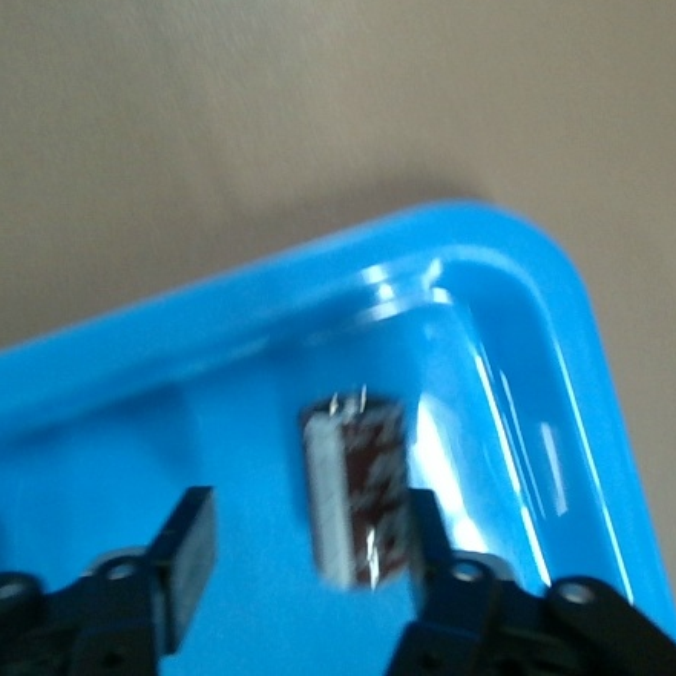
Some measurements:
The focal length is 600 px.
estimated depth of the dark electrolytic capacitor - 14.5 cm
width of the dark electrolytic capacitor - 2.5 cm
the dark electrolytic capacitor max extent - 4.9 cm
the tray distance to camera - 14.6 cm
